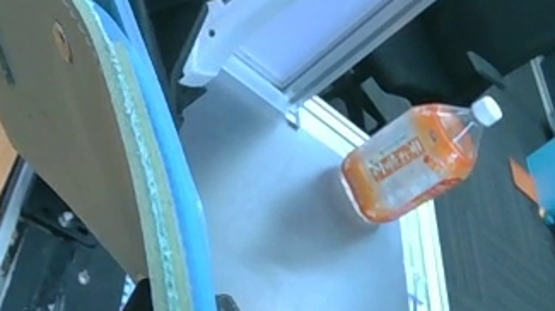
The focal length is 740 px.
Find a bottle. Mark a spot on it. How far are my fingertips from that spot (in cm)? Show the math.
Where the fingertips would meet: pixel (195, 296), depth ≈ 14.9 cm
Bottle: pixel (414, 161), depth ≈ 86.8 cm
Ahead = object depth − fingertip depth = 86.8 − 14.9 = 71.9 cm
Right of the fingertips ≈ 25.4 cm
Down from the fingertips ≈ -6.9 cm
Straight-line distance = √(ahead² + right² + down²) = √(71.9² + 25.4² + (-6.9)²) = 76.6 cm
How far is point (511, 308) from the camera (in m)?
3.17
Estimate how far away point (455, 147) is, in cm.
84.7
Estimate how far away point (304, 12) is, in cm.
88.8
